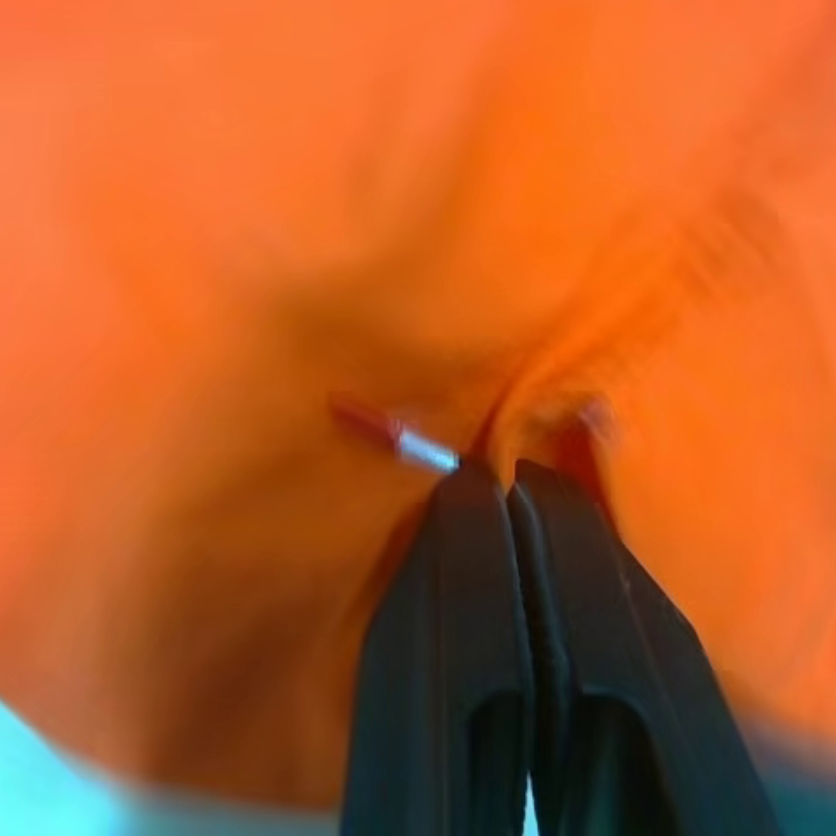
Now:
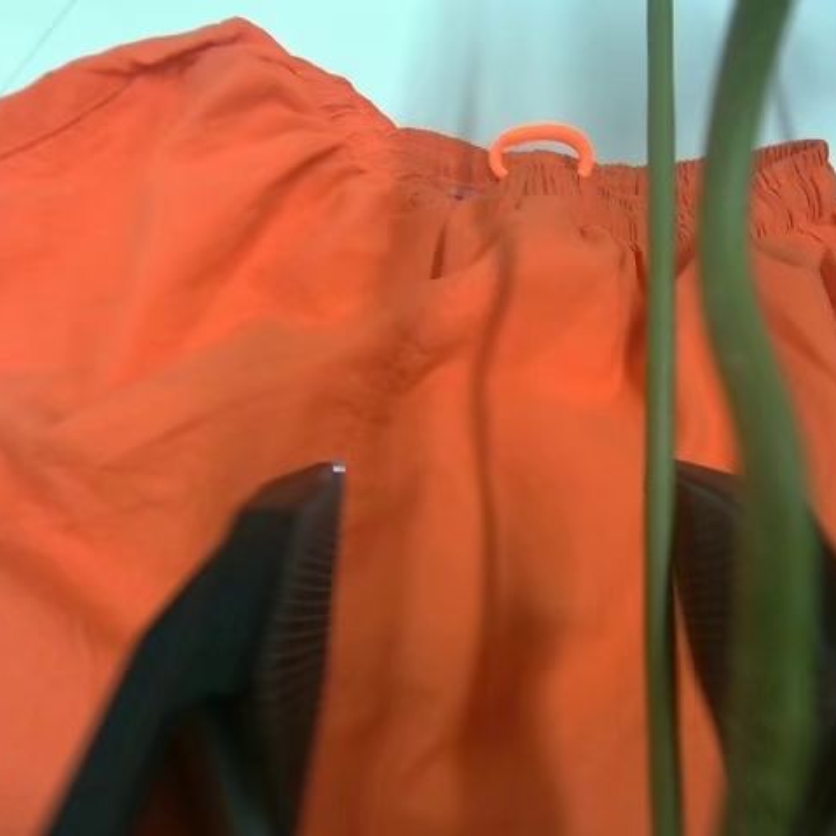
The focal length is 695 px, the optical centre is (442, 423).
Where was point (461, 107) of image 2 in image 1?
out of view
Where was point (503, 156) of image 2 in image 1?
out of view
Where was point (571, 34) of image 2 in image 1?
out of view
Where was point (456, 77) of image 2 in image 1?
out of view
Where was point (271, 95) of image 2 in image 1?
out of view
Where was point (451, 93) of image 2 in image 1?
out of view
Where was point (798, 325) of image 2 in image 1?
out of view
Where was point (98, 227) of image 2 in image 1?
out of view
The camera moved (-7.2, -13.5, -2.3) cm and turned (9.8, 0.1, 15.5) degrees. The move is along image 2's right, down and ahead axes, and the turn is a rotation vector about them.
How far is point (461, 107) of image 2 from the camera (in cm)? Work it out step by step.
In image 1: out of view, so can't triangulate
Depth by eye ≈ 30.9 cm
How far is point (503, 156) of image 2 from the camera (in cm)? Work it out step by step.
In image 1: out of view, so can't triangulate
Depth by eye ≈ 27.7 cm
